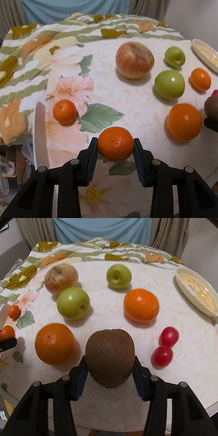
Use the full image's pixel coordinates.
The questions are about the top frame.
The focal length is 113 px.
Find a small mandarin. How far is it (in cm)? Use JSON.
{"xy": [115, 144], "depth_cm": 9.9}
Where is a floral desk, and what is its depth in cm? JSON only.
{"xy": [116, 95], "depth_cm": 19.2}
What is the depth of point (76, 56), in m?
0.238
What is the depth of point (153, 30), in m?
0.739
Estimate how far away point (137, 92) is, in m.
0.197
